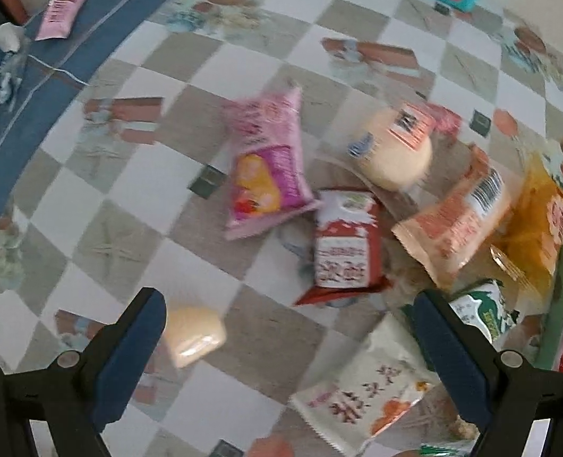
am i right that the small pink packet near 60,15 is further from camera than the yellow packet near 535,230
Yes
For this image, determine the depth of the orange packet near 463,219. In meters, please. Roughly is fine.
I'd say 0.18 meters.
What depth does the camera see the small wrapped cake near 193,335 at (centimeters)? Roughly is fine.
About 18 centimeters from the camera.
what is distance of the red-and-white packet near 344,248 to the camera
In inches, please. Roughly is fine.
Its depth is about 8 inches.
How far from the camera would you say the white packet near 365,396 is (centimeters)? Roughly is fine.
The camera is 18 centimeters from the white packet near 365,396.
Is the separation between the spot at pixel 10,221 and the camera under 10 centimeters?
No
